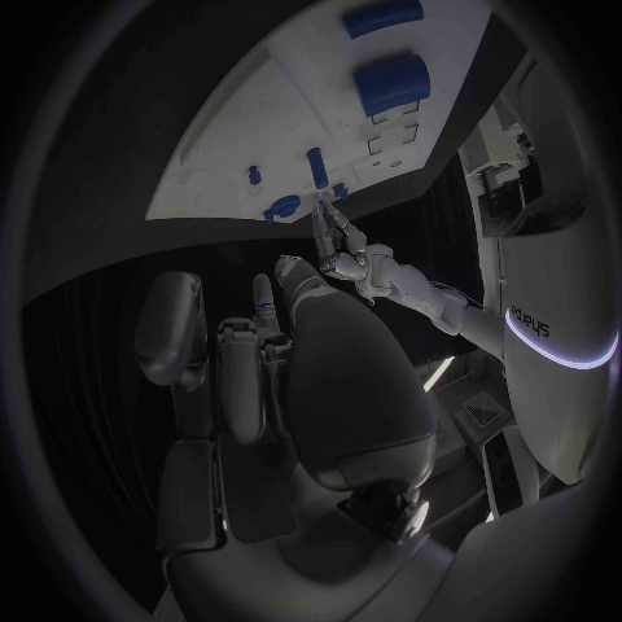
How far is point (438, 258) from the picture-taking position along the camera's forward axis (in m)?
1.158

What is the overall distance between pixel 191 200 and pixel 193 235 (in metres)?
0.135

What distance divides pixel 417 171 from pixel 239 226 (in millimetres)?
459

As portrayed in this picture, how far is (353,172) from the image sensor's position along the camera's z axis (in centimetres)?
27.7

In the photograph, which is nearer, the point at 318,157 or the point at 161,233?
the point at 318,157

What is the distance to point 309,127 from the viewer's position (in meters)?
0.133

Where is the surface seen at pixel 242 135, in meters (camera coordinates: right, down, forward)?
(-0.055, -0.119, 0.114)

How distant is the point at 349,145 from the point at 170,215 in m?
0.260

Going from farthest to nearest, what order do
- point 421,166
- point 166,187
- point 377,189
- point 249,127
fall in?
point 377,189 → point 421,166 → point 166,187 → point 249,127

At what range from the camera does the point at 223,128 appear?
0.322ft

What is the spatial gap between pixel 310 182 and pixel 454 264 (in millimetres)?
1476

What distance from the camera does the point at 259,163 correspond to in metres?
0.163

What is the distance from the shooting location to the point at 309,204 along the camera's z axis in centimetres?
38.0

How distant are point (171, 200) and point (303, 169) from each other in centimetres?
17.7

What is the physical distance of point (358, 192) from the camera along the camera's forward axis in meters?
0.408

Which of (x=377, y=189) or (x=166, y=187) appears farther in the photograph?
(x=377, y=189)

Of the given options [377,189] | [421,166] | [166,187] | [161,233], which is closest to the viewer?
[166,187]

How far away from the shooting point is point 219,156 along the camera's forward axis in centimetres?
12.5

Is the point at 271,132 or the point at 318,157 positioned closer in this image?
the point at 271,132

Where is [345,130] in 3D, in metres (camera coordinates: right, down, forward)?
(0.046, -0.174, 0.165)

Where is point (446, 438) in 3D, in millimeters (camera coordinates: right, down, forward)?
(1809, 1339, 1605)

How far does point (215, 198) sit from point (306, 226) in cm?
42.4

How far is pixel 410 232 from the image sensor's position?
116.4 centimetres
